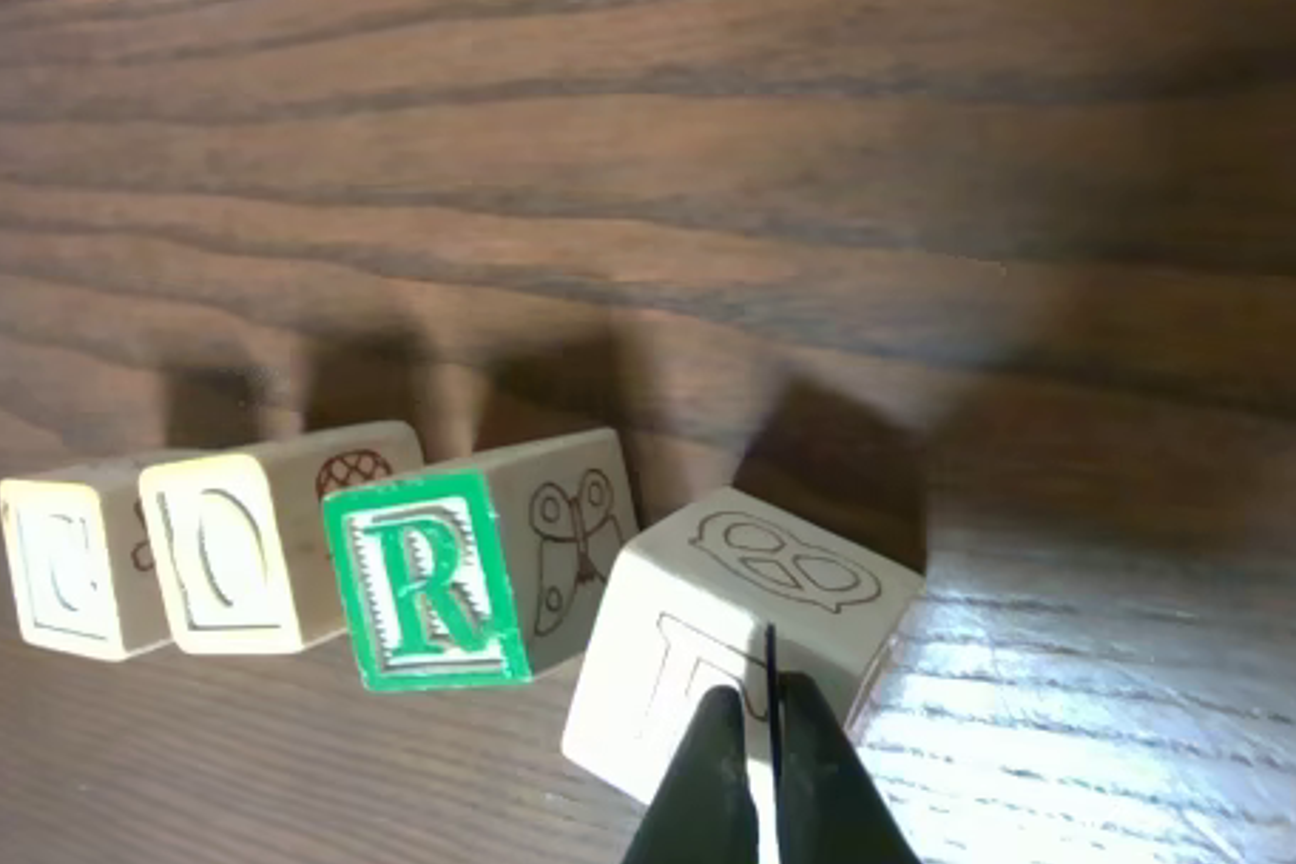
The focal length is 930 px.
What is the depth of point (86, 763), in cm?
21.7
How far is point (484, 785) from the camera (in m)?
0.161
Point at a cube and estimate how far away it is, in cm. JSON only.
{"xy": [734, 567], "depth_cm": 10.8}
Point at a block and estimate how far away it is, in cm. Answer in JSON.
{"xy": [476, 541], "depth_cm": 11.3}
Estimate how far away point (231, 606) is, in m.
0.136
